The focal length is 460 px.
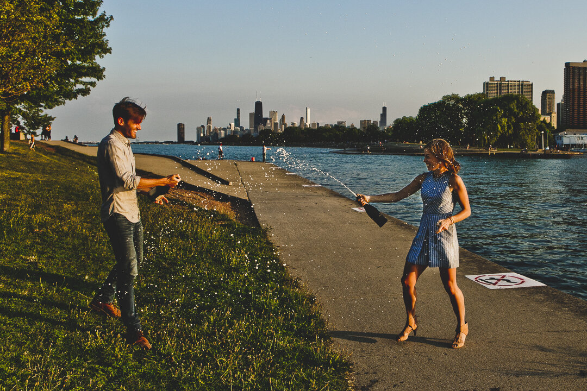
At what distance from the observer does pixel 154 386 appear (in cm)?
351

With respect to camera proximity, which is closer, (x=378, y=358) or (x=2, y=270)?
(x=378, y=358)

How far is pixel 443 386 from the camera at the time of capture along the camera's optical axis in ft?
11.9

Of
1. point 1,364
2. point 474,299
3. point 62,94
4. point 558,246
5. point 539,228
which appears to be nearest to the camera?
point 1,364

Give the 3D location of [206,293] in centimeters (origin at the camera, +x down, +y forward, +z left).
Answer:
(119, 560, 106)

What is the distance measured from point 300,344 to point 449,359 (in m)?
1.34

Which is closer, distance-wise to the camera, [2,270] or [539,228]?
[2,270]

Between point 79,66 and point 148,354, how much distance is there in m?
24.8

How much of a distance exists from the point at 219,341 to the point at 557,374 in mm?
2867

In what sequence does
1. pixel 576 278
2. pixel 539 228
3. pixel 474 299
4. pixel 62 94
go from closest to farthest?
pixel 474 299 → pixel 576 278 → pixel 539 228 → pixel 62 94

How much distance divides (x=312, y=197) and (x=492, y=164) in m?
58.6

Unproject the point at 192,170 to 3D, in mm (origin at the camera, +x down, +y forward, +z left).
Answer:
(-1460, 26641, 5826)

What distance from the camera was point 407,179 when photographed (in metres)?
36.7

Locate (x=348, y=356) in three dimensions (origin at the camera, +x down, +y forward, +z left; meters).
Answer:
(1.42, 4.06, -0.49)

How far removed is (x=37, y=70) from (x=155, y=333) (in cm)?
1502

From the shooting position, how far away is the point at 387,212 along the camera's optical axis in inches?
663

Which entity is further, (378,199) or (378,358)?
(378,199)

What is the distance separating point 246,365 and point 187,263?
3117mm

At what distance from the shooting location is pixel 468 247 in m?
11.2

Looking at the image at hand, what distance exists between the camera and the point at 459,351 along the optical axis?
425cm

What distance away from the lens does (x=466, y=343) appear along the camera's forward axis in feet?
14.5

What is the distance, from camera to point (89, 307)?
480cm

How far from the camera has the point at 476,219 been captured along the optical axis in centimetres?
1576
